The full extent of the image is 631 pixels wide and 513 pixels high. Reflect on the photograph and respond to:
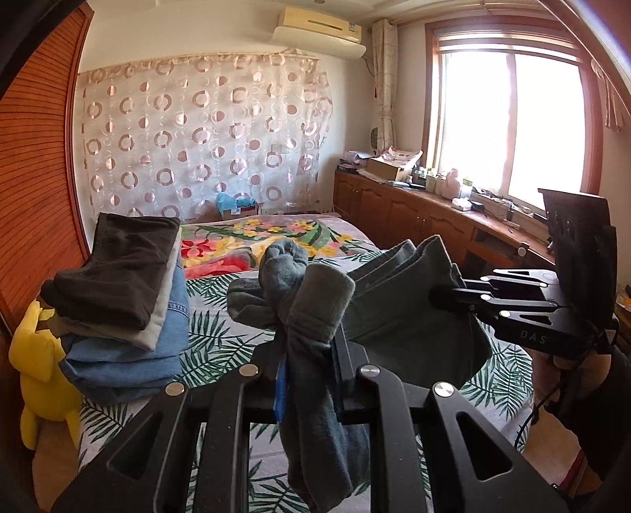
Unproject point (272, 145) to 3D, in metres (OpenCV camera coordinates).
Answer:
(-0.324, -1.059, 1.963)

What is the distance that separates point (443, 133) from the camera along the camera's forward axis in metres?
1.680

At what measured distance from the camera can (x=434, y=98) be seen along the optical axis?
152.3cm

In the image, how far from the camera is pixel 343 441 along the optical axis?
7.9 centimetres

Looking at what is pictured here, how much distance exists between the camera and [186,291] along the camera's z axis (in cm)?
30.7

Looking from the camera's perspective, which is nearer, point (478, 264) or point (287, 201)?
point (478, 264)

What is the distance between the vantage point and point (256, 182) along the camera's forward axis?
206.7cm

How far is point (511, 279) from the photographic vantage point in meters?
0.170

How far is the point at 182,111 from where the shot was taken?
58.19 inches

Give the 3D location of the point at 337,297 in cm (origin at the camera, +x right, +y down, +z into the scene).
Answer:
(1.0, 1.2, 9.1)

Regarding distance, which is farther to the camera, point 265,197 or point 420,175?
point 265,197

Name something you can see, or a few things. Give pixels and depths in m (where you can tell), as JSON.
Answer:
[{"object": "bright window", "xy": [508, 122]}, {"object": "air conditioner", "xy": [319, 25]}, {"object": "long wooden cabinet", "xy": [406, 213], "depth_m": 1.659}]

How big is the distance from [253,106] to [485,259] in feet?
6.766

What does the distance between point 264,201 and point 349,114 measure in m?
1.250

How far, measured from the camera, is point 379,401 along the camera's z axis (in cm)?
6.0

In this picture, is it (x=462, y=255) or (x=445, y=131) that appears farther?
(x=445, y=131)

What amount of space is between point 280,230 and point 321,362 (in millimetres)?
1293

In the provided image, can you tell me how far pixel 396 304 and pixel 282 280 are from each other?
102mm
